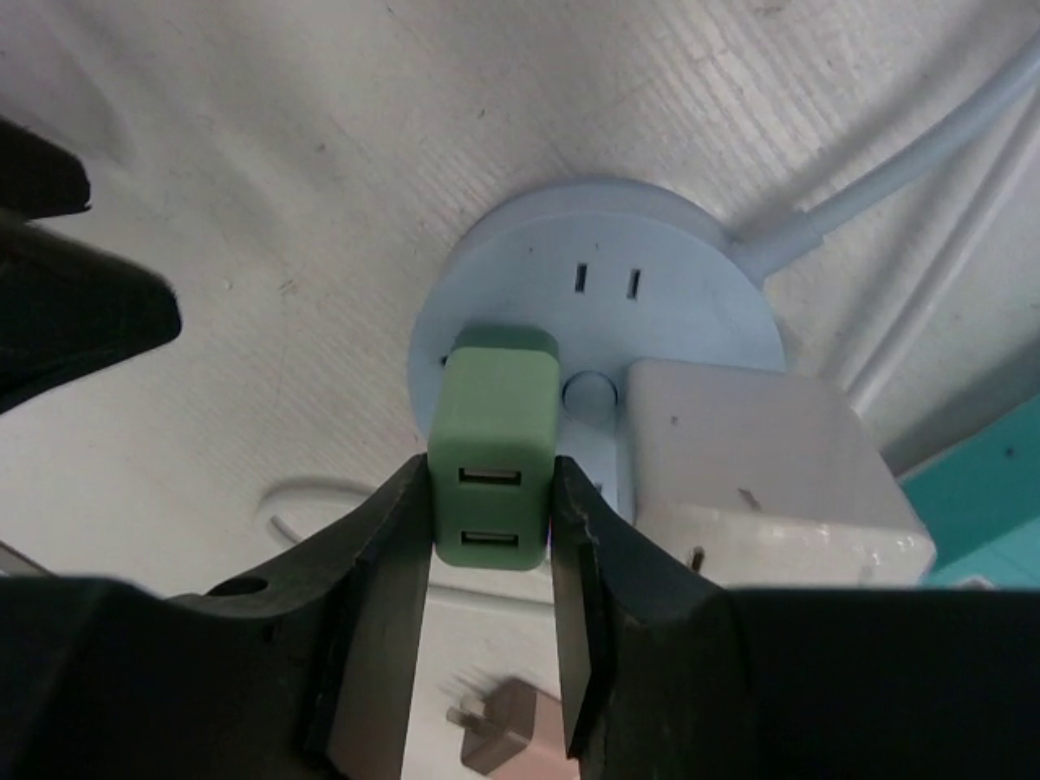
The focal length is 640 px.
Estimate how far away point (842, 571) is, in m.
0.119
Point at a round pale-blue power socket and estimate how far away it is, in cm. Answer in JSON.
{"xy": [650, 262], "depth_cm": 15.0}
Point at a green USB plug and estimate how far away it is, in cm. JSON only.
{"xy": [491, 447], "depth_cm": 12.8}
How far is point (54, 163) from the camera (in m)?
0.161
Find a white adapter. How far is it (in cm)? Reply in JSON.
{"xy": [764, 472], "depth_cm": 12.8}
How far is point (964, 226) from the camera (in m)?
0.163
